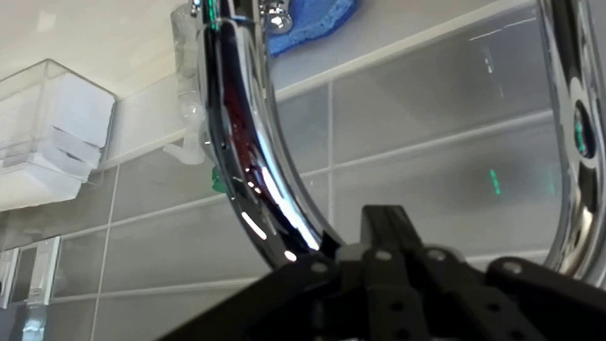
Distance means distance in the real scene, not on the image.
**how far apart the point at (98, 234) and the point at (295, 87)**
Best guess: 41.3 cm.

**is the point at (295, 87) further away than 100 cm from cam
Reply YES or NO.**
NO

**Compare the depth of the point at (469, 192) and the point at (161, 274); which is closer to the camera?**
It looks like the point at (469, 192) is nearer.

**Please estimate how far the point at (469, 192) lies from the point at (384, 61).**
Estimated: 16.2 cm.

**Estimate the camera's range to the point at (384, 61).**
Somewhere near 45.7 cm.

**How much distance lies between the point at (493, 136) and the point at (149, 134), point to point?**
Close to 48.8 cm.

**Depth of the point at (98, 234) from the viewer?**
71.0 cm.

